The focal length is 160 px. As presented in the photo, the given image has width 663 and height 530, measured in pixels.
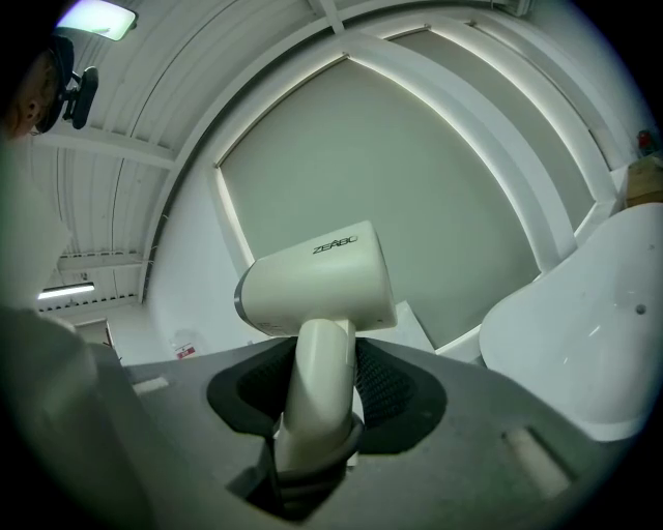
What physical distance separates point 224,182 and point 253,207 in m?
0.52

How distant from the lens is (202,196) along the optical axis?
1.05 m

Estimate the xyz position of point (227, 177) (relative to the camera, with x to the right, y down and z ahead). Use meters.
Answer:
(-0.930, -0.773, 1.137)

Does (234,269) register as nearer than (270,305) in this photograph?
No

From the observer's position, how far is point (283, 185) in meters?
0.94

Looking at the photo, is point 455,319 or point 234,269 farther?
point 234,269

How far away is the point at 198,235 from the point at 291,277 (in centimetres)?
151.6

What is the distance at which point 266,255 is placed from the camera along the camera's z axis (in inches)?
40.31

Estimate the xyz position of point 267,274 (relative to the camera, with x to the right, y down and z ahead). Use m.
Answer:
(-0.043, 0.007, 0.101)

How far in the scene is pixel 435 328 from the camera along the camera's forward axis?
2.329 feet

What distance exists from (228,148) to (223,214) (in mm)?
703

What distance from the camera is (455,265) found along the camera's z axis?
0.66m

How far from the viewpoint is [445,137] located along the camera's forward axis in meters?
0.60

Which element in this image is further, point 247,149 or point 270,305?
point 247,149

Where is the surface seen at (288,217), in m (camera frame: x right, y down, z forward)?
(-0.272, -0.291, 0.942)

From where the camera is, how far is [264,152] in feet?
3.22

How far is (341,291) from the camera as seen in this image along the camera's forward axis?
0.261 feet

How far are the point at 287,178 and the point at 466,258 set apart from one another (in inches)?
44.74

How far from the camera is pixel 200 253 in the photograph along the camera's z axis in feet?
3.56

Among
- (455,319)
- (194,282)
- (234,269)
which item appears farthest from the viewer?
(194,282)

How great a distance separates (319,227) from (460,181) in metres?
0.80

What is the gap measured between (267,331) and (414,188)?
2.848ft

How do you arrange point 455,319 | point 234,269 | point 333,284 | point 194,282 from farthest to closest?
1. point 194,282
2. point 234,269
3. point 455,319
4. point 333,284
